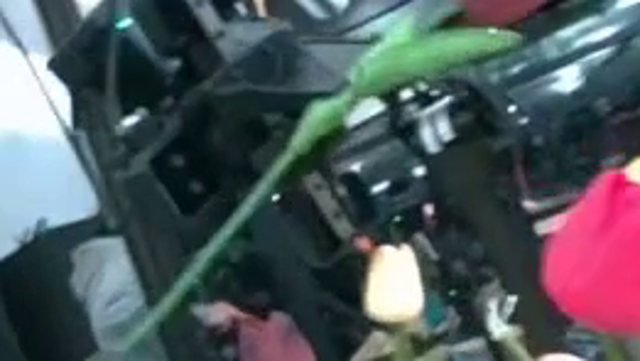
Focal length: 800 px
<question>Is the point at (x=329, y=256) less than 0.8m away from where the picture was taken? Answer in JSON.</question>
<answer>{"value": true}</answer>
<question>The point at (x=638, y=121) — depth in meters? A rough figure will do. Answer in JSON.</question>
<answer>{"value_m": 4.6}</answer>
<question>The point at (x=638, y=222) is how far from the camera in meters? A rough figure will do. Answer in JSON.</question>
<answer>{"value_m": 0.2}</answer>
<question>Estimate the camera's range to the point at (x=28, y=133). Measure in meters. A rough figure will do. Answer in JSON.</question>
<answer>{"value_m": 4.5}</answer>
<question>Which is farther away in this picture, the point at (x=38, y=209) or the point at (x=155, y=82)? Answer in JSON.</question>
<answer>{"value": "point at (x=38, y=209)"}</answer>
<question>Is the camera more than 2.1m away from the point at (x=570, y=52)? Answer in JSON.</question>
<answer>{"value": true}</answer>
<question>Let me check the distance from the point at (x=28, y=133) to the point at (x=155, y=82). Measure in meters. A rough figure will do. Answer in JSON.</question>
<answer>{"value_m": 4.4}</answer>
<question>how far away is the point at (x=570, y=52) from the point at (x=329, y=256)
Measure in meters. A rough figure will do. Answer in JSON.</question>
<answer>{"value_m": 4.6}</answer>
